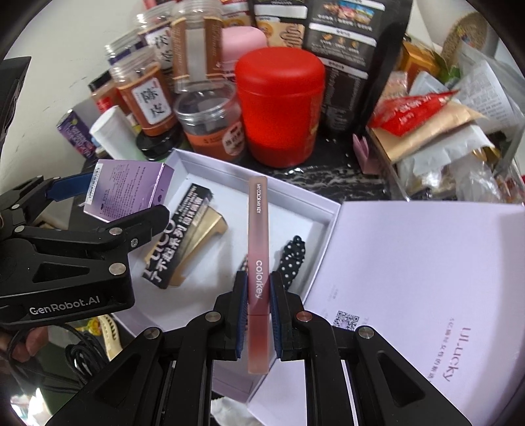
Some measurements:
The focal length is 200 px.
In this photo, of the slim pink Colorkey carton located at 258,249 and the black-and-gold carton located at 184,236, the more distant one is the black-and-gold carton.
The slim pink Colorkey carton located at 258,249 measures 0.5 in across.
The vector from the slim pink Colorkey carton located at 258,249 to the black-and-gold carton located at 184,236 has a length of 4.1 in.
